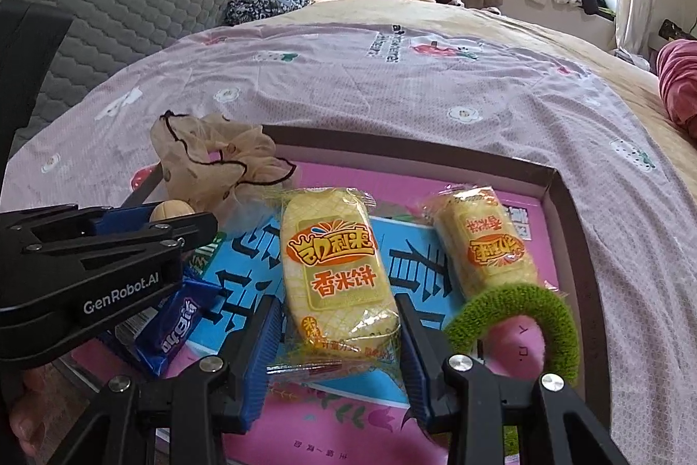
Prompt: What's the actual width across the yellow rice-cracker packet? Roughly is fine.
Response: Around 4 cm.

